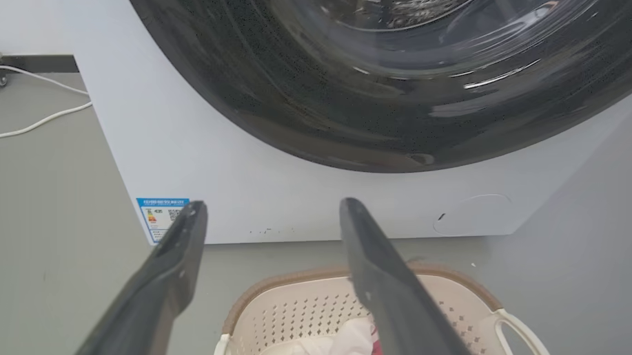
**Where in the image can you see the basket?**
(290, 308)

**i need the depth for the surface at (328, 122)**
About 35.9 cm.

